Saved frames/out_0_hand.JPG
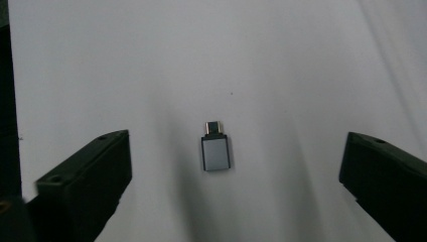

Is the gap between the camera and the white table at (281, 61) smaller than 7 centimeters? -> No.
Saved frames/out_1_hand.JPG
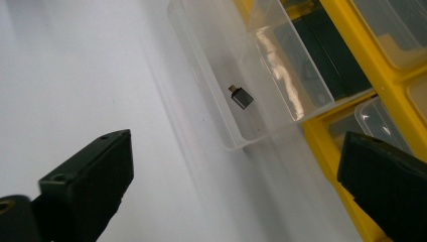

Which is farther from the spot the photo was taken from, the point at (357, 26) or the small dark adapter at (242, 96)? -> The small dark adapter at (242, 96).
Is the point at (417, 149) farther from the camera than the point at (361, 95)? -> No.
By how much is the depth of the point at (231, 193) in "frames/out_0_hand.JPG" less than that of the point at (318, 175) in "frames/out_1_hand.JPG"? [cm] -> 11 centimeters.
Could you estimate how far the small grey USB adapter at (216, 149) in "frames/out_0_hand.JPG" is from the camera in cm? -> 12 centimeters.
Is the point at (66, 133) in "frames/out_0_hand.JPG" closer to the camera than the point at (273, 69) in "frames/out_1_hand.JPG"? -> Yes.
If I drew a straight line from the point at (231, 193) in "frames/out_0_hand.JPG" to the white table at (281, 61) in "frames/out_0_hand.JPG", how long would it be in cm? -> 8 centimeters.
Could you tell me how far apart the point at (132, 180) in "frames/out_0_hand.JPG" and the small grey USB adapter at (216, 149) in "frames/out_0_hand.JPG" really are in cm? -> 5 centimeters.
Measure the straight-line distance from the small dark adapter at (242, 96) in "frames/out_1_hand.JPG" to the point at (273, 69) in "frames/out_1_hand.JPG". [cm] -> 6 centimeters.
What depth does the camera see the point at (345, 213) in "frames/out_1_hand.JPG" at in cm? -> 22 centimeters.
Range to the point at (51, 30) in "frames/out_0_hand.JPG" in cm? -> 15 centimeters.
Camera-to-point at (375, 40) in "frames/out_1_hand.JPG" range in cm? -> 13 centimeters.
